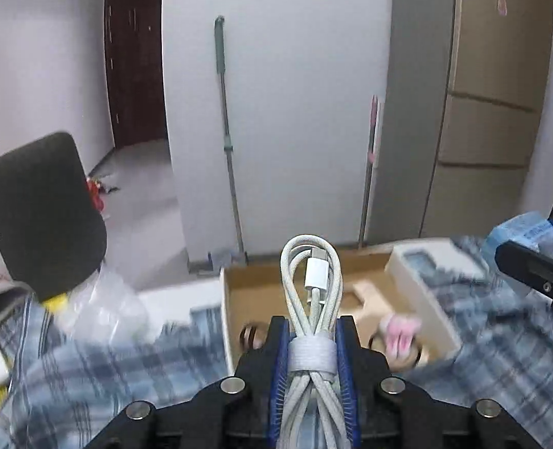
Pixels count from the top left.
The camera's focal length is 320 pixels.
Taking the blue-and-white plaid cloth near column 106, row 380 as the reference, the open brown cardboard box near column 260, row 286 is farther away by 17.0 centimetres.
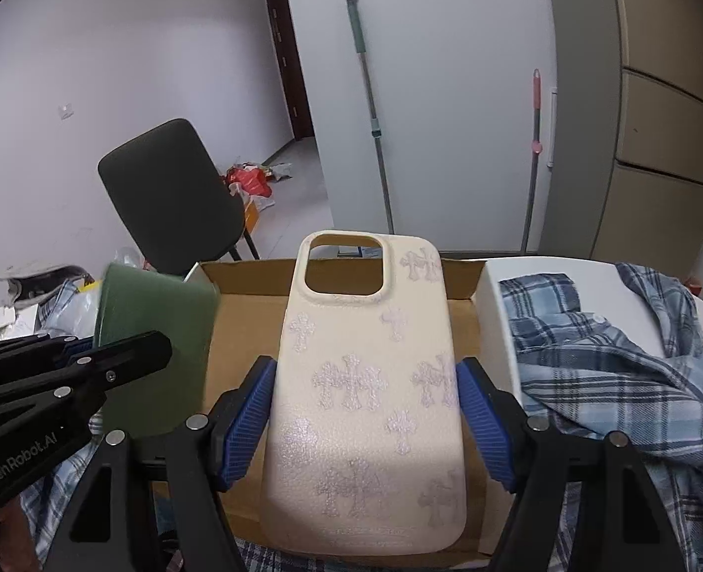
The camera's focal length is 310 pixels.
Taking the green case near column 159, row 305 as the reference, the box near column 236, row 342 is farther away by 9.9 centimetres.
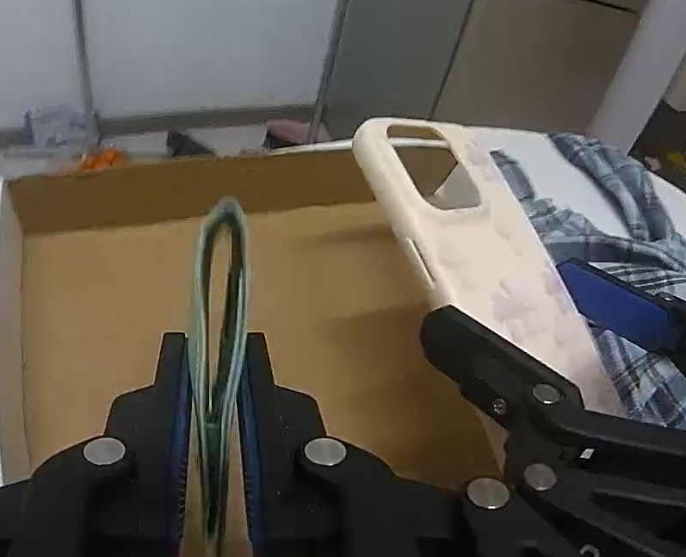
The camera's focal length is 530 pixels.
Taking the surface at column 88, row 536 as the reference, the open cardboard box near column 76, row 312 is farther away by 13.9 centimetres.
